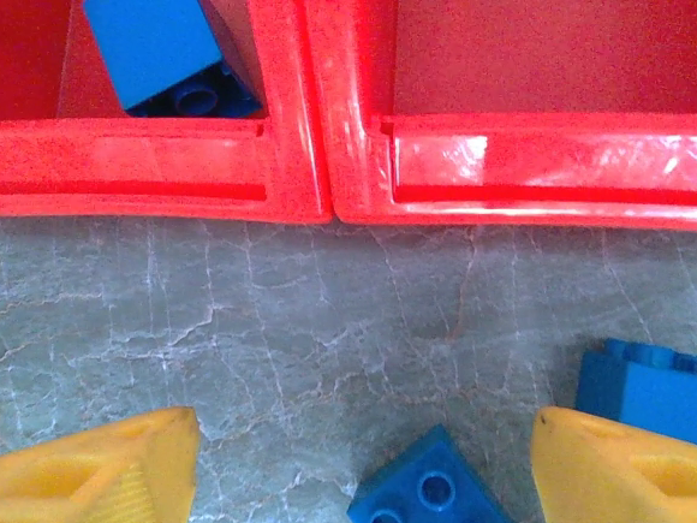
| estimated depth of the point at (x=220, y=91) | 5.7 in |
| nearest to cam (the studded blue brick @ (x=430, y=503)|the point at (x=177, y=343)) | The studded blue brick @ (x=430, y=503) |
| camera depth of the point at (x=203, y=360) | 6.1 in |
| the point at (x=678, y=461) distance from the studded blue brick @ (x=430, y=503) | 2.5 in |
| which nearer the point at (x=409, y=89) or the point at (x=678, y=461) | The point at (x=678, y=461) |
